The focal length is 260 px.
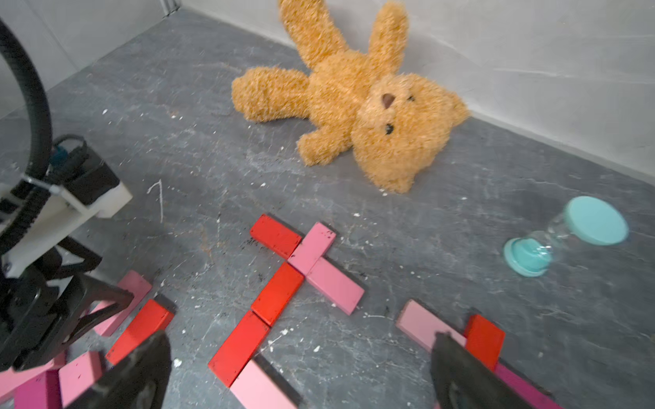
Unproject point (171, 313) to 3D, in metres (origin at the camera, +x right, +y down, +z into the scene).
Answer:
(-0.171, 0.110, 0.276)

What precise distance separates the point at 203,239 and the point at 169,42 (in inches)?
18.09

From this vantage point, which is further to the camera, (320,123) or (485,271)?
(320,123)

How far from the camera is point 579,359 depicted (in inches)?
11.62

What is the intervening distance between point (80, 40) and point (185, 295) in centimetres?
61.7

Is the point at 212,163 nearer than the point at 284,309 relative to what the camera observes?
No

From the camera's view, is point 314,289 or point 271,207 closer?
point 314,289

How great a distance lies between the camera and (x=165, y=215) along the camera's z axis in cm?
33.8

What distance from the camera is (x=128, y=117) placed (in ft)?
1.380

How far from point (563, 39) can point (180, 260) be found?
1.846ft

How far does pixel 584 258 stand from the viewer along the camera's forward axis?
348 millimetres

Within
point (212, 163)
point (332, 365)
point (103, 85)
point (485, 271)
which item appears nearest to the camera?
point (332, 365)

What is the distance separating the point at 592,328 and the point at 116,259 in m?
0.542

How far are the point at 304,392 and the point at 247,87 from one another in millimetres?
351

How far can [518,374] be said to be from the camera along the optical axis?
0.284 meters

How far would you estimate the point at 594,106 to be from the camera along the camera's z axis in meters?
0.406

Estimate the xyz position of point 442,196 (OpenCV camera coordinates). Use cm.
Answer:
(15.5, -1.1, 37.9)

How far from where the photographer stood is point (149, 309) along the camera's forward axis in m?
0.271

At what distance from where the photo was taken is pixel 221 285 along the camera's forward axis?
302mm

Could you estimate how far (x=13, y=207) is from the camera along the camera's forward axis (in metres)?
0.157

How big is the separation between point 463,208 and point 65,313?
43.2cm

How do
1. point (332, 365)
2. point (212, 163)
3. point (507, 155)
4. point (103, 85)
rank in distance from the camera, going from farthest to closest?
point (103, 85) → point (507, 155) → point (212, 163) → point (332, 365)

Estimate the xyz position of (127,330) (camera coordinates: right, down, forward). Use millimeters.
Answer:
(-209, 123, 260)
